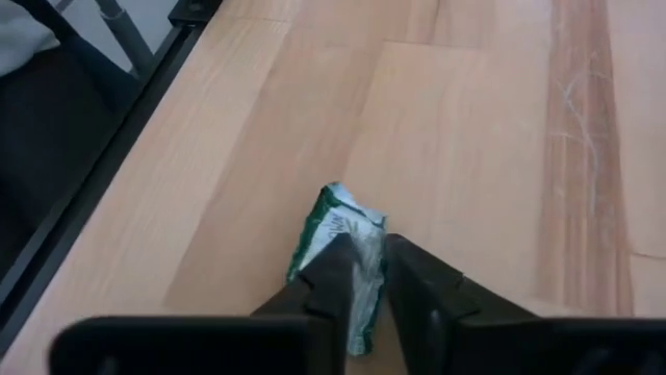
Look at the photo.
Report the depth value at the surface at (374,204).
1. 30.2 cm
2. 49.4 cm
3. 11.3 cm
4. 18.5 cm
3
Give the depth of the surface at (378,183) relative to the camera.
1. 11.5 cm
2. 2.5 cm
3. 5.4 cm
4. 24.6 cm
1
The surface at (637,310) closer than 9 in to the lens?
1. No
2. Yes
2
